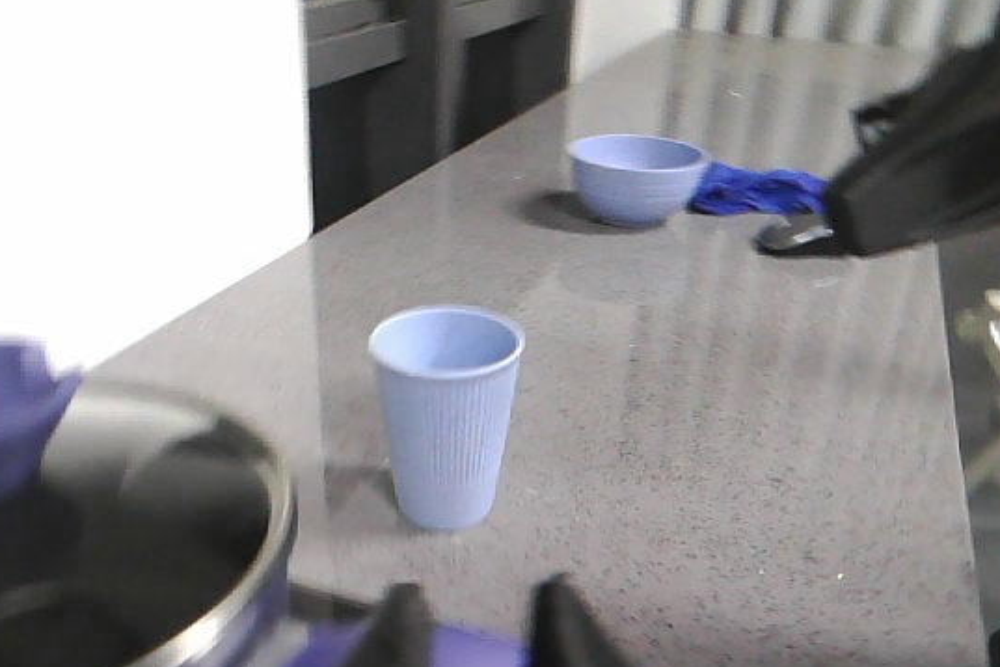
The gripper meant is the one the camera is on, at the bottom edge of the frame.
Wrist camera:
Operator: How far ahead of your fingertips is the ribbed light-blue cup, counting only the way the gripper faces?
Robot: 13.6 in
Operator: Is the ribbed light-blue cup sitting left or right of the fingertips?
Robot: left
